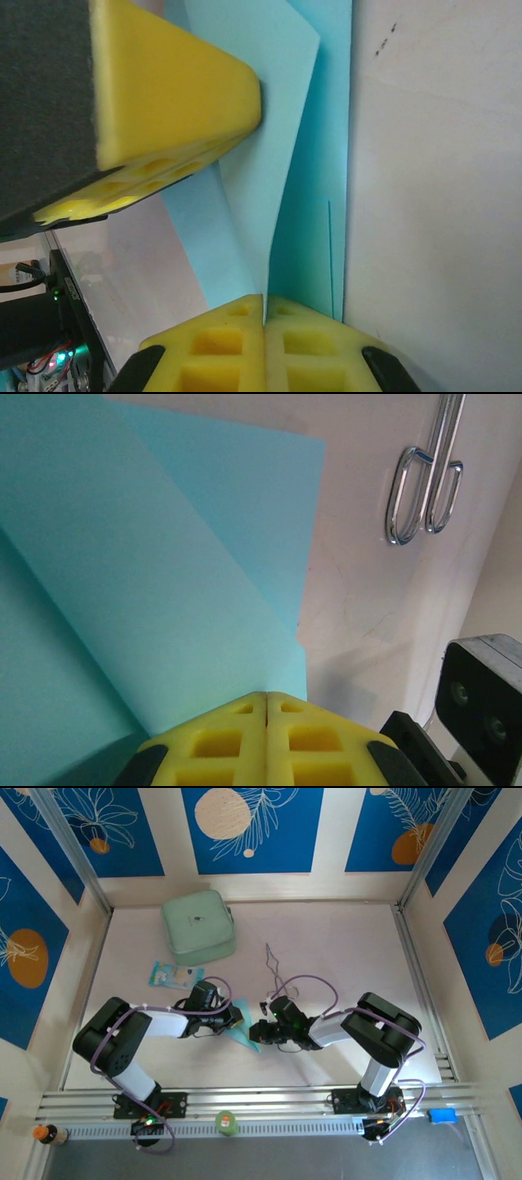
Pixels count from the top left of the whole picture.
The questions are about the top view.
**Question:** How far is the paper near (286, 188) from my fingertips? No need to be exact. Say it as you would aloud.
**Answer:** four centimetres

